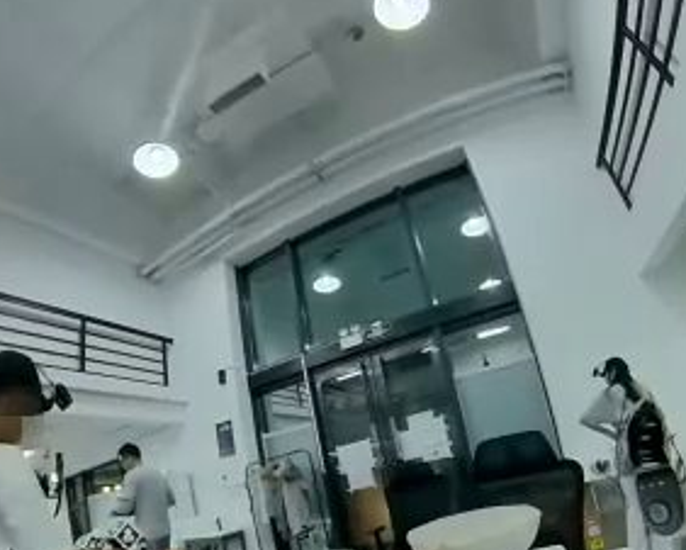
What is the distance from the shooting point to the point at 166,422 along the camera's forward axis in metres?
4.390

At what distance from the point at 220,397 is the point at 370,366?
2033 mm

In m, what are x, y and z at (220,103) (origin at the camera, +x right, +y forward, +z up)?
(-1.141, 3.586, 1.660)

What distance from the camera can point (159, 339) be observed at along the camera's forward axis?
506.5 cm

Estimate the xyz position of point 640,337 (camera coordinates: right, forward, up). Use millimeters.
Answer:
(2554, 2610, -340)

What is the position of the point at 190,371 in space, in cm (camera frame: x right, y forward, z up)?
(-213.1, 486.4, -121.6)

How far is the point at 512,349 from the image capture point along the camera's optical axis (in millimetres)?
3359

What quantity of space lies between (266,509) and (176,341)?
2882 mm

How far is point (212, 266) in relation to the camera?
5.393 meters

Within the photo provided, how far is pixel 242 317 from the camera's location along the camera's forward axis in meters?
5.162

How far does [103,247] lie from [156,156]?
160.9cm

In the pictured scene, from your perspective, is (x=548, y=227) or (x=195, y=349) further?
(x=195, y=349)

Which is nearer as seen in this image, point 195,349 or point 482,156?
point 482,156

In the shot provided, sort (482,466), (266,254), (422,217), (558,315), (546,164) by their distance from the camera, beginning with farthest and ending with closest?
(266,254) > (422,217) > (546,164) > (558,315) > (482,466)

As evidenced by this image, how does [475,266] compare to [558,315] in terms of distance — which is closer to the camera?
[558,315]

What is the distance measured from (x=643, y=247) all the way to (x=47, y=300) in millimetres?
6104

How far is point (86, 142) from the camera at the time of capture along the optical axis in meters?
4.296

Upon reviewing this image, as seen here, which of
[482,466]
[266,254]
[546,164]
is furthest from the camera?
[266,254]

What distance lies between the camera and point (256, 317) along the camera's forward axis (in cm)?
519.0

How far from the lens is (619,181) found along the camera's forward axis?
310.2 centimetres

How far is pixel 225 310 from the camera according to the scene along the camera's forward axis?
4968mm

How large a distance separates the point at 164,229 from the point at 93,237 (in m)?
1.270

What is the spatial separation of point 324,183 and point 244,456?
11.497 ft
